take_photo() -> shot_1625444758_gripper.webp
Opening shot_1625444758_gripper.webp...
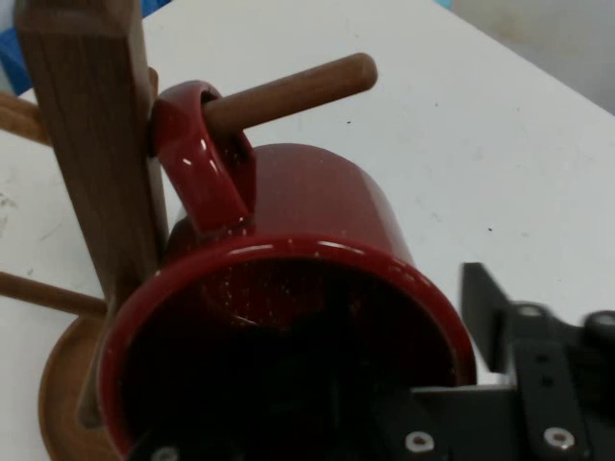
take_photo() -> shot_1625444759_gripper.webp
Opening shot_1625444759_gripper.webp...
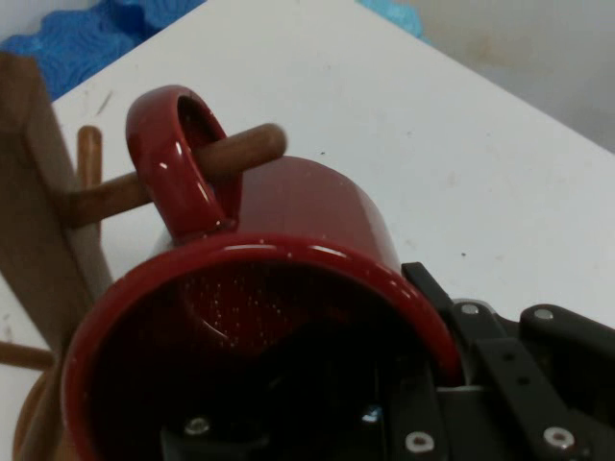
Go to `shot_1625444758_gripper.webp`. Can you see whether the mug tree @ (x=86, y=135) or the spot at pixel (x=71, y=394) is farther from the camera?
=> the spot at pixel (x=71, y=394)
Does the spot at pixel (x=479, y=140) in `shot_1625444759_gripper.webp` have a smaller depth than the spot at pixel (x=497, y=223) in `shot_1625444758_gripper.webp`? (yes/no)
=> no
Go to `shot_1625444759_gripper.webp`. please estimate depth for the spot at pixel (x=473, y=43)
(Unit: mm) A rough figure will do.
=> 1054 mm
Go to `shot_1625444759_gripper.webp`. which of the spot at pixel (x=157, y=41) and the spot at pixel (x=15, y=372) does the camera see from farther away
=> the spot at pixel (x=157, y=41)
